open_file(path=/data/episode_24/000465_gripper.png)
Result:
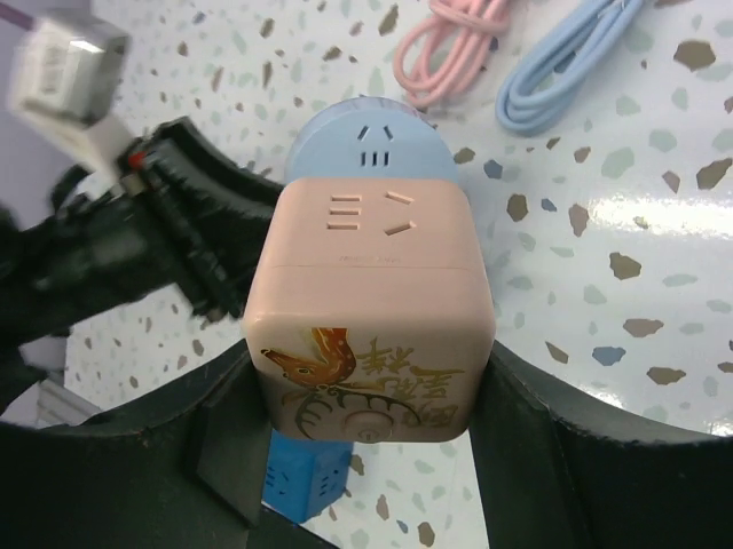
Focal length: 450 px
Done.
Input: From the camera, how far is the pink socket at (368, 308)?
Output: 0.096 meters
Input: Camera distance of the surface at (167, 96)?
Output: 0.517 meters
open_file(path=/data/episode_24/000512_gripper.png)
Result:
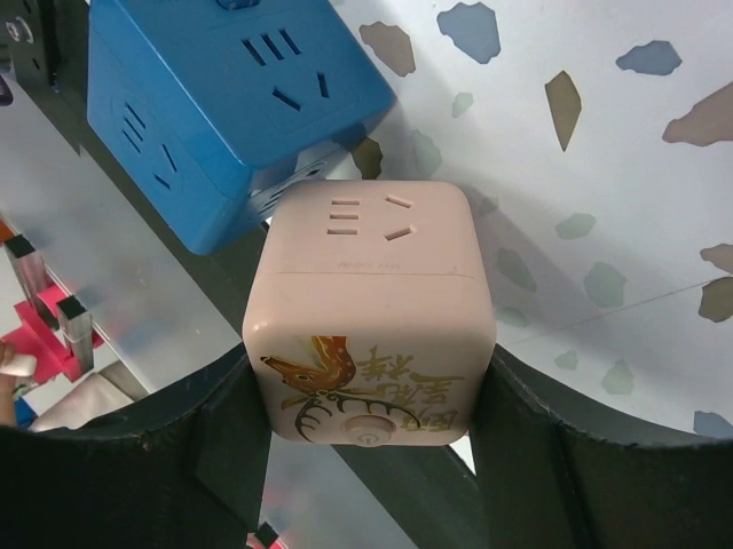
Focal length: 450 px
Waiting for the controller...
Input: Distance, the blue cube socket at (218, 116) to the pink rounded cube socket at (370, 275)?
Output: 0.050 meters
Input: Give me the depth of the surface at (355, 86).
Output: 0.129 meters
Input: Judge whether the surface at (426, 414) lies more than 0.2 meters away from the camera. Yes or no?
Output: no
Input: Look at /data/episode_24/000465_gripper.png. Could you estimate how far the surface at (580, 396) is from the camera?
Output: 0.087 meters
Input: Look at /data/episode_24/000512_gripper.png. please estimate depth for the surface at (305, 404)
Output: 0.113 meters
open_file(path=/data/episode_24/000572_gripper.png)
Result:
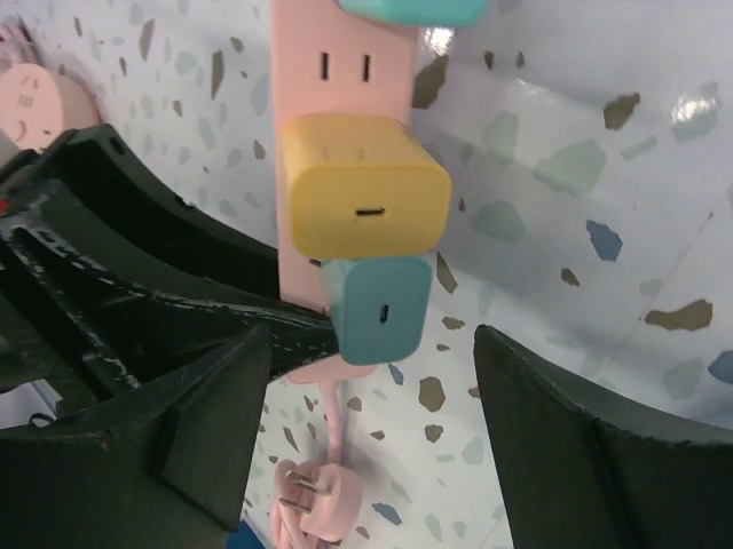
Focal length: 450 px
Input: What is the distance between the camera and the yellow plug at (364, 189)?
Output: 0.109 meters
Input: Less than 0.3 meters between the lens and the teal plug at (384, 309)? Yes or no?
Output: yes
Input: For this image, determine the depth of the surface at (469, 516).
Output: 0.221 meters
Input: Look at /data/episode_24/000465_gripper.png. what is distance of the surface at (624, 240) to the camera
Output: 0.279 meters
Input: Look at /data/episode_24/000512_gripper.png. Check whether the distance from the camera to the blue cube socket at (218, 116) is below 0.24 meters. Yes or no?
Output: yes
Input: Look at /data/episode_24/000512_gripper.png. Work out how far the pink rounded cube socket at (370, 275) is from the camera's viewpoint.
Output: 0.102 meters
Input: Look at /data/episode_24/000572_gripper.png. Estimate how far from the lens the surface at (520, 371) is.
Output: 0.101 meters
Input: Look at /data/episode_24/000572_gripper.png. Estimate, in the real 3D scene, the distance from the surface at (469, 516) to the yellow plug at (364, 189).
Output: 0.185 meters
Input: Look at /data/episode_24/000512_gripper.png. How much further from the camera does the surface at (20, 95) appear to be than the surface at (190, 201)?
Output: 0.201 meters
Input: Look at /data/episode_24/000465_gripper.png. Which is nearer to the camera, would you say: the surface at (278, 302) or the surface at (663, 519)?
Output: the surface at (663, 519)
